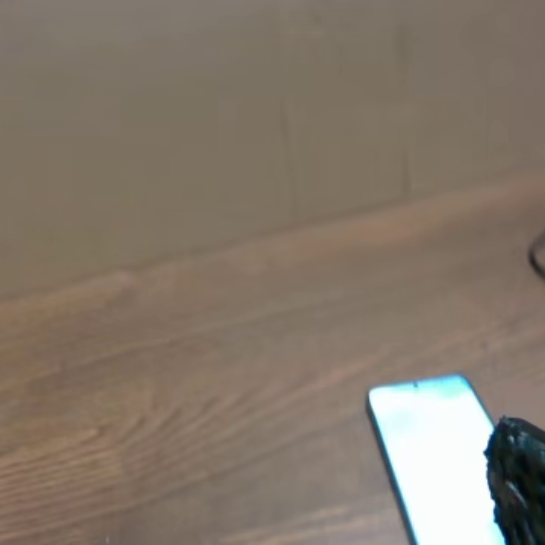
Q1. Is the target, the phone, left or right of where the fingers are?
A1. right

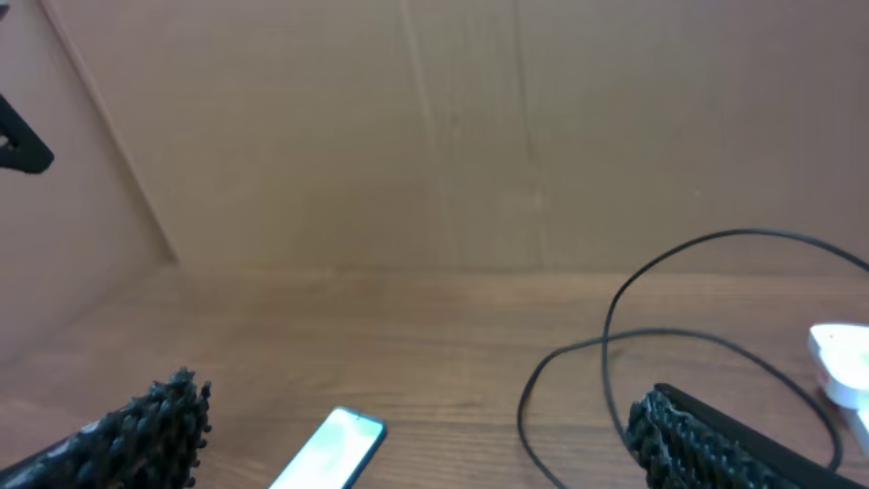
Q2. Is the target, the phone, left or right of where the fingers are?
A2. left

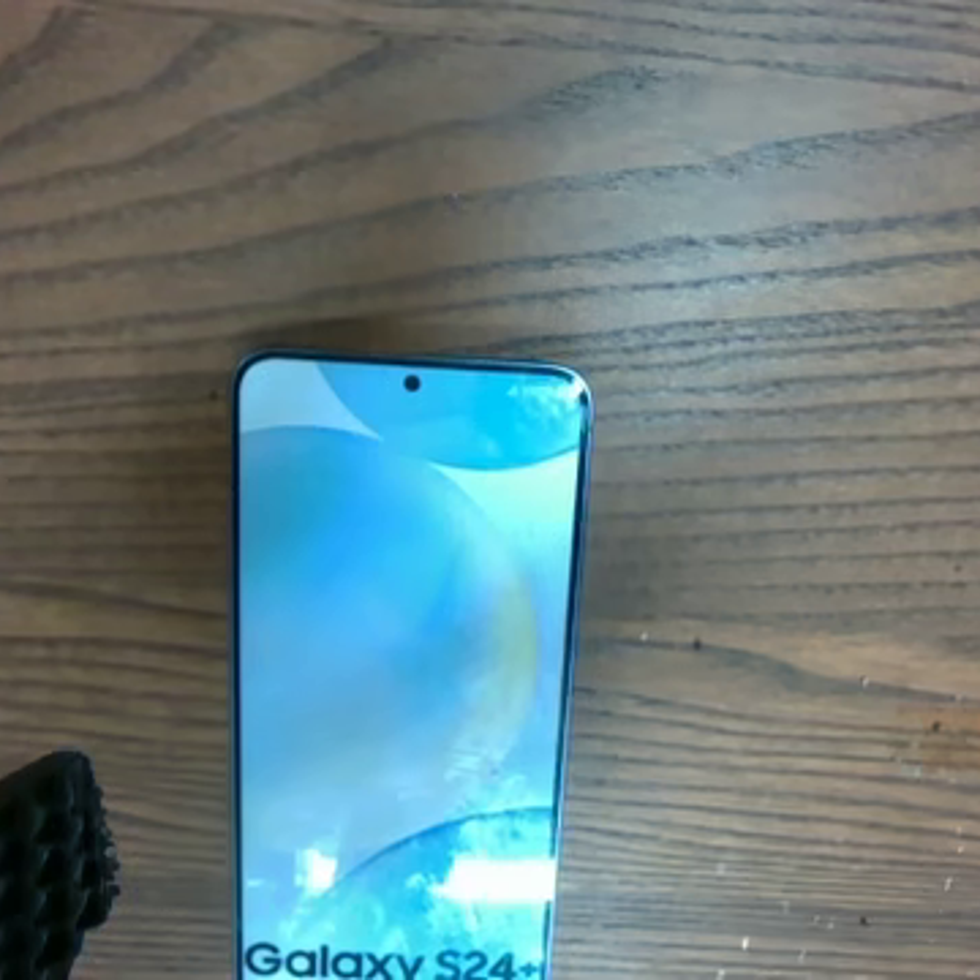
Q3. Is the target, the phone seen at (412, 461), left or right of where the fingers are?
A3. left

